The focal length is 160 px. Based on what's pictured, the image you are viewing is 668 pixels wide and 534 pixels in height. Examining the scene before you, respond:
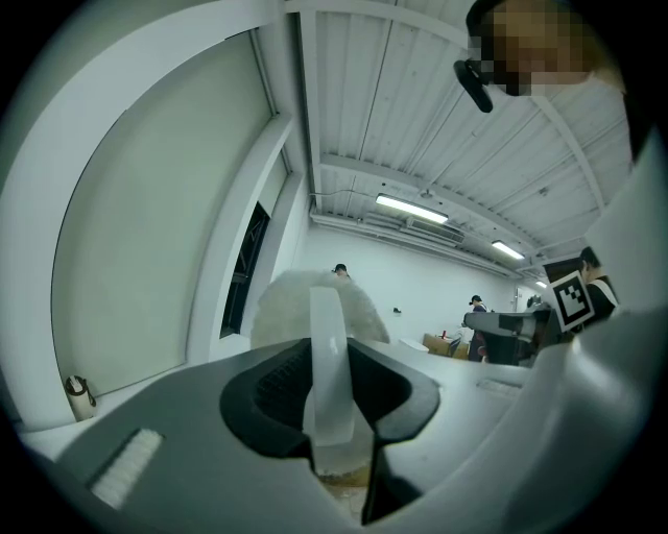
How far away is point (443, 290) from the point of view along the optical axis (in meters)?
3.306

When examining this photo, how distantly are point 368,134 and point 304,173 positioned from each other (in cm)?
96.8

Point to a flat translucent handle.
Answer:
(326,359)

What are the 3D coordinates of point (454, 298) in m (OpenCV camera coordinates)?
(3.116, 0.835, 3.306)

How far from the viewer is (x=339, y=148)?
1.741 metres

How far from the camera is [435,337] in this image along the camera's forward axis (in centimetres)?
281.2

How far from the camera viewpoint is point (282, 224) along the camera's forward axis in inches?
70.43

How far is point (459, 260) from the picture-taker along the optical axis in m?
3.411

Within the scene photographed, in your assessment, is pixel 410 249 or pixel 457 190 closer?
pixel 457 190

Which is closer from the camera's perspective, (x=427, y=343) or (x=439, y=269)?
(x=427, y=343)

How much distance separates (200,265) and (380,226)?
9.661ft

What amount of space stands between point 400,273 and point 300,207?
2524mm

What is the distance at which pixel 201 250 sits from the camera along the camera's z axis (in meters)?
0.813

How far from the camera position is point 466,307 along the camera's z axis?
3321mm

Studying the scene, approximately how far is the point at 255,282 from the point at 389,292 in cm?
268.8

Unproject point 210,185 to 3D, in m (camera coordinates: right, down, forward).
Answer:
(-0.712, -0.480, 0.739)

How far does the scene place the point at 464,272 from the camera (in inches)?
135.47

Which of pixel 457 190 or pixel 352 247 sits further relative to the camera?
pixel 352 247
